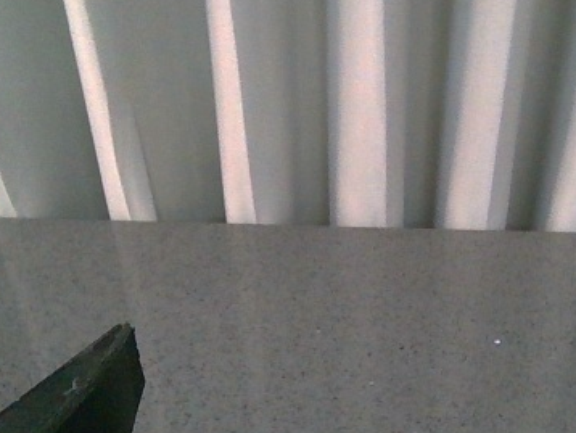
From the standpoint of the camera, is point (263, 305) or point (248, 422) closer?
point (248, 422)

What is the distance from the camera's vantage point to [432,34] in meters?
0.588

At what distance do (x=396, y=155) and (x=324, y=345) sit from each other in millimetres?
211

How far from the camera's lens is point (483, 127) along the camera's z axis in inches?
23.18

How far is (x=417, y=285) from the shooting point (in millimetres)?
576

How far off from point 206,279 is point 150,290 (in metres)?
0.051

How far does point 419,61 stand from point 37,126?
15.52 inches

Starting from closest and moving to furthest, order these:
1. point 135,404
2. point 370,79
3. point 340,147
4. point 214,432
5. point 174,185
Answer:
point 135,404 < point 214,432 < point 370,79 < point 340,147 < point 174,185

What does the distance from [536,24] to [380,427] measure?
0.376m

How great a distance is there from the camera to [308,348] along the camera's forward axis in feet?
1.671

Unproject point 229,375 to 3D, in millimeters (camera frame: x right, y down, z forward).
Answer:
(-43, 119, 488)

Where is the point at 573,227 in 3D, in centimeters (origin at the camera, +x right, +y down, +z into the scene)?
(29.4, 1.2, 63.8)

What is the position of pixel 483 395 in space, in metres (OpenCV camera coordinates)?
(0.140, 0.128, 0.452)

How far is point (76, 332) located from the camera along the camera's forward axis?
543mm

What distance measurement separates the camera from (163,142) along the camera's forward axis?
2.187ft

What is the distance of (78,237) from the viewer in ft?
2.219

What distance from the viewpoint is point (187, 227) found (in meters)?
0.684

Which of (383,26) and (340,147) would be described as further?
(340,147)

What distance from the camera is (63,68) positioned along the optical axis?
643 mm

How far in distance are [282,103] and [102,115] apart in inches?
6.77

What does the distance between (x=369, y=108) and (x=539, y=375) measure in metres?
0.278

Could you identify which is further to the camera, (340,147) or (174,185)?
(174,185)

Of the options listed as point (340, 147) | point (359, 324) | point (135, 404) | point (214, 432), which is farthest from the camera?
point (340, 147)
